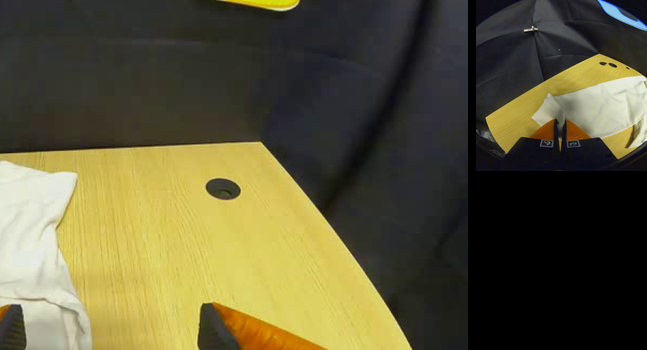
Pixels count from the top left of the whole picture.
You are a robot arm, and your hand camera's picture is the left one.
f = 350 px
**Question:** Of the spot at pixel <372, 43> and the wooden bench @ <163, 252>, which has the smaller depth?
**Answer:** The wooden bench @ <163, 252> is the nearer one.

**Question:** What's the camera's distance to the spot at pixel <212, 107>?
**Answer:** The spot at pixel <212, 107> sits about 60.0 cm away.

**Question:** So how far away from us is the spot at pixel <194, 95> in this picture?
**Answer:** It's about 56.0 cm away.

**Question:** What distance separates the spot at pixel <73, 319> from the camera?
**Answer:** Estimated at 29.3 cm.

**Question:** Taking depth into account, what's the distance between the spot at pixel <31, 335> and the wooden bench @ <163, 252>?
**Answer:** About 20.1 cm, straight-line.

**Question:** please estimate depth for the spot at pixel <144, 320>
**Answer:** Around 32.6 cm.

